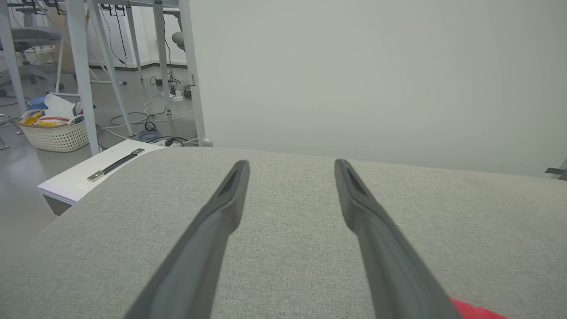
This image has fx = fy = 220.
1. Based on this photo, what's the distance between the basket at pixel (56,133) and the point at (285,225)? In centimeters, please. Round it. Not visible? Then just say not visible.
133 centimeters
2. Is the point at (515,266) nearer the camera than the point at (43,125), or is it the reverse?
The point at (515,266)
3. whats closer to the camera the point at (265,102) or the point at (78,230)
The point at (78,230)
